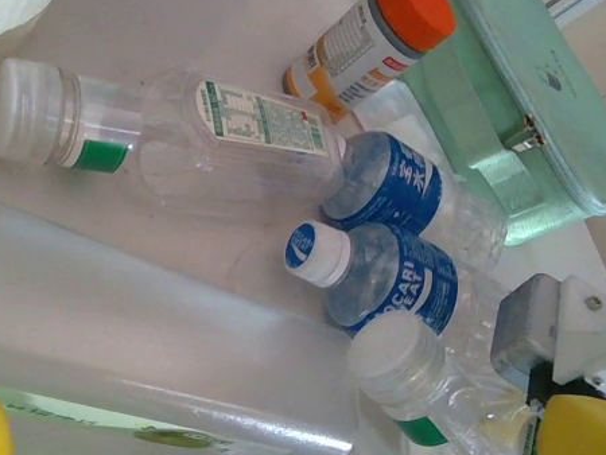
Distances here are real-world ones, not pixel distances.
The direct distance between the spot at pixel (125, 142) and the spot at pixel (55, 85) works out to 34 mm.
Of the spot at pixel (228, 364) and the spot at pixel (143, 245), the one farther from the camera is the spot at pixel (143, 245).
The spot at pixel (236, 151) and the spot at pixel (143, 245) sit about 64 mm from each other.
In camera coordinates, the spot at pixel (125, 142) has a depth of 214 mm.
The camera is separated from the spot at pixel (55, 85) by 196 mm.
